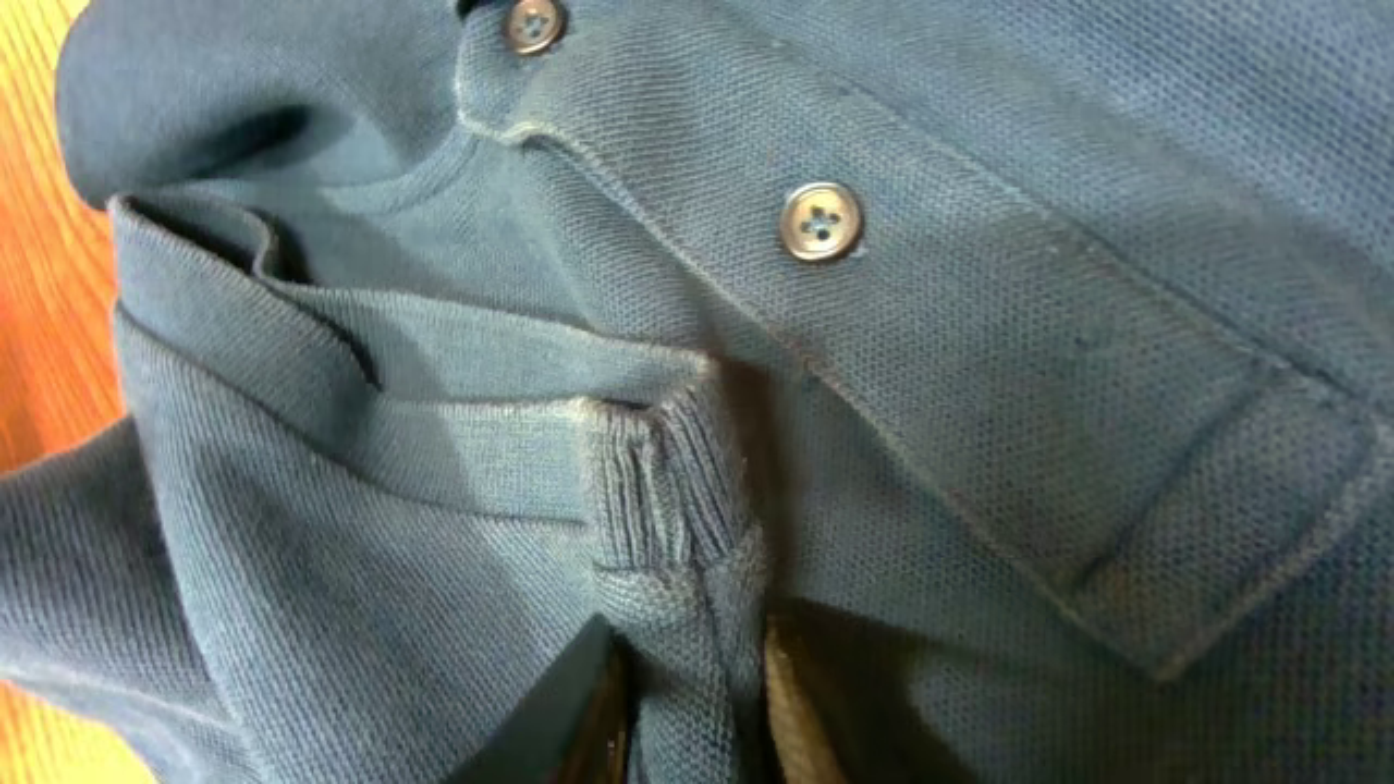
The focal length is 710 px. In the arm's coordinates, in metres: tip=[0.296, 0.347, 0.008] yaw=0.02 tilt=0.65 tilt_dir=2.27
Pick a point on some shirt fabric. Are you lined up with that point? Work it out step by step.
Shirt fabric: at (519, 410)
Where the gripper would land if lowered vertically: (689, 648)
Gap right in the image ≈ -0.032 m
Gap up in the image ≈ 0.033 m
Image right, in the arm's axes = (cos(yaw), sin(yaw)) = (cos(0.02), sin(0.02)) = (1.000, 0.020)
Image up, in the arm's axes = (-sin(yaw), cos(yaw)) = (-0.020, 1.000)
Move = gap right × image right + gap up × image up = -0.032 × (1.000, 0.020) + 0.033 × (-0.020, 1.000) = (-0.033, 0.032) m
Goal = tip + move = (0.296, 0.347) + (-0.033, 0.032) = (0.263, 0.379) m
Length of the move = √((-0.033)² + 0.032²) = 0.046 m
Lined up (within 0.02 m)? 0.046 ≥ 0.02, so no
